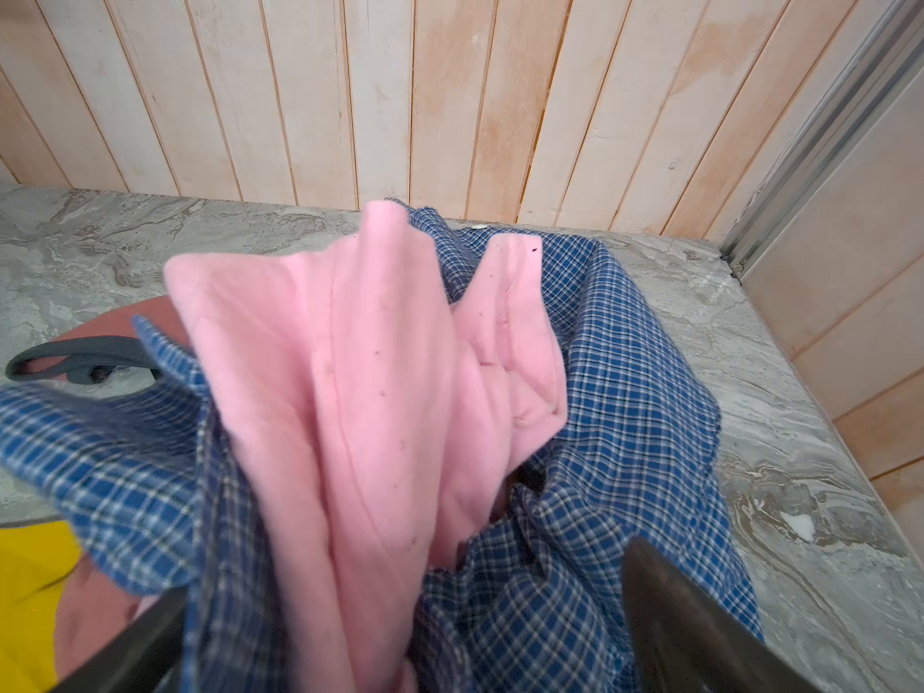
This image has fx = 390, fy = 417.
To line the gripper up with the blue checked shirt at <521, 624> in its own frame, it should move 0.03 m to the right and 0.04 m down.
